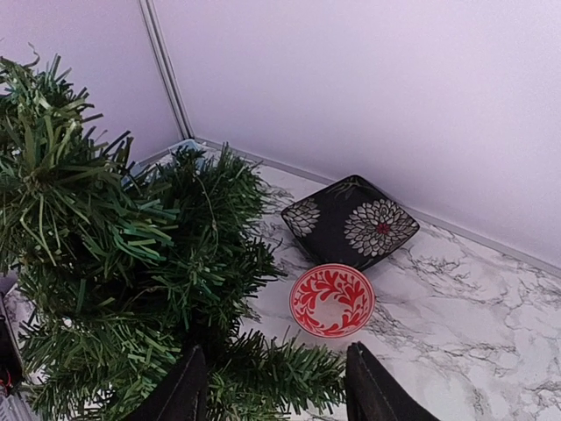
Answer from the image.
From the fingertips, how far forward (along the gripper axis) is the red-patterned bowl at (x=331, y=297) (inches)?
roughly 10.6 inches

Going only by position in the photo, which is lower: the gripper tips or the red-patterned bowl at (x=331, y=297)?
the gripper tips

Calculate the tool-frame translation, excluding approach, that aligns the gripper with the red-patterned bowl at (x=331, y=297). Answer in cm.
right 8.8 centimeters / down 22.2 centimeters

